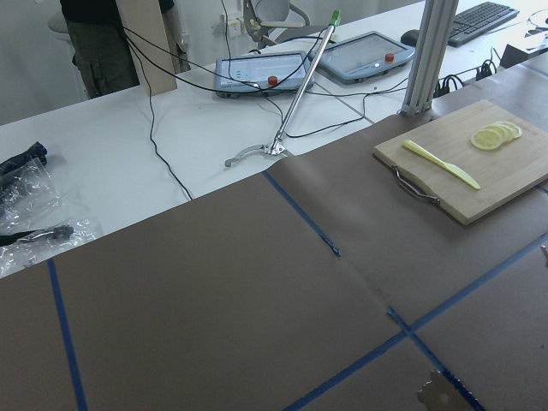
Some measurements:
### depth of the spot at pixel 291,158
80.0 centimeters.

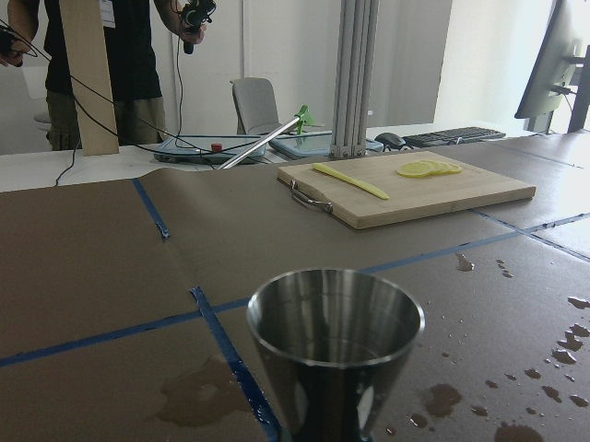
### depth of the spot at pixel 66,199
58.9 centimeters.

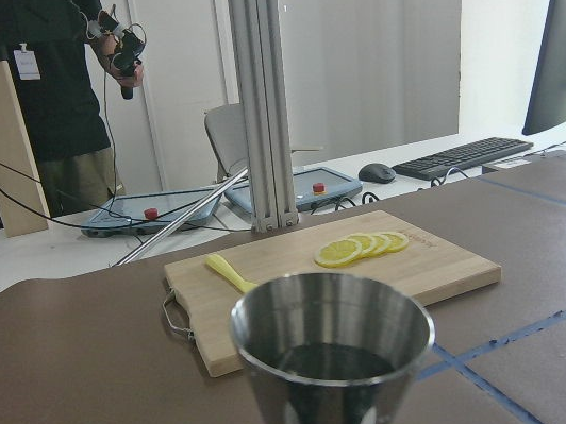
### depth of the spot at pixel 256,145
69.8 centimeters.

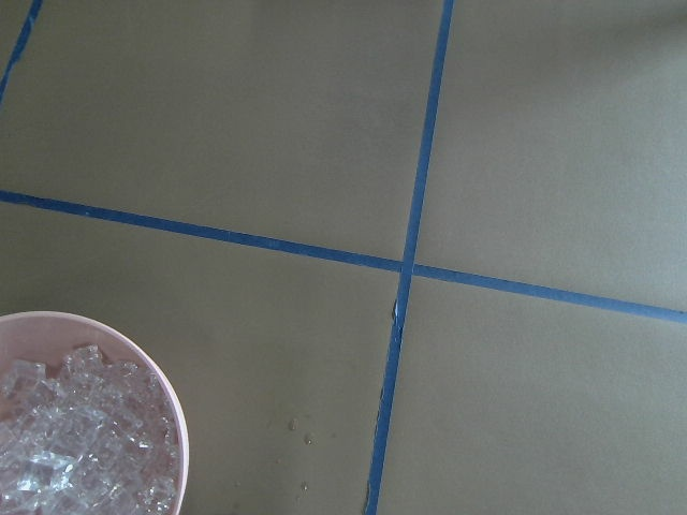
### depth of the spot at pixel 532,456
41.1 centimeters.

